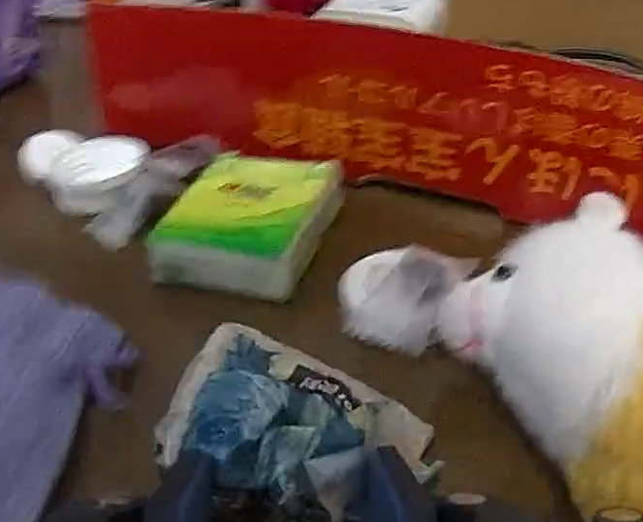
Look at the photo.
[request] How far into the scene is the point at (452, 88), counting from the camera? Round it.
[reply] Approximately 25 centimeters
[request] I wonder if the point at (308, 37) is further away from the camera than the point at (601, 430).
[reply] Yes
[request] I need the actual distance from the point at (452, 88) to the point at (224, 97), not the on-screen one. Round it.
[reply] Approximately 10 centimeters
[request] Measure how far the point at (550, 246) and the point at (308, 37) are from each other. Round it.
[reply] Approximately 13 centimeters
[request] Compare the depth of the point at (224, 97) and the point at (550, 246); which is closer to the camera?
[reply] The point at (550, 246)
[request] Checking: how far is the point at (68, 118) from my camera right now? Round it.
[reply] Approximately 36 centimeters
[request] The point at (215, 161) is how far from the camera? Round it.
[reply] Approximately 28 centimeters
[request] Not the pixel distance, the real one: how far is the point at (215, 161) from the point at (601, 430)? Round it.
[reply] Approximately 19 centimeters
